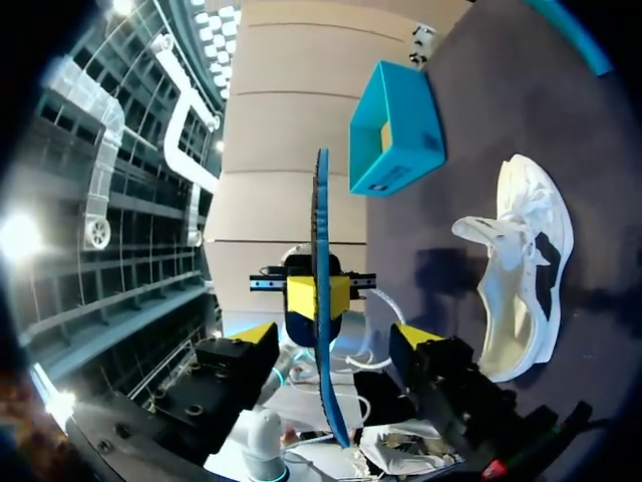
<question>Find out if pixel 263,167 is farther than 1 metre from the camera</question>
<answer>yes</answer>
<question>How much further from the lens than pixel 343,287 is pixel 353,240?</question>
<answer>roughly 1.6 metres</answer>
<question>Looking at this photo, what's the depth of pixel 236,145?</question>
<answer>roughly 1.7 metres</answer>
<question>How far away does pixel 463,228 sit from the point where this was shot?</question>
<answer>roughly 0.2 metres</answer>
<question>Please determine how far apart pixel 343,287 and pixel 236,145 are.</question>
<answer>roughly 2.1 metres</answer>
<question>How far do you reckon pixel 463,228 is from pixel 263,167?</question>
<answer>roughly 2.0 metres</answer>
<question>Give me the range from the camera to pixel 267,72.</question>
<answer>roughly 1.4 metres</answer>
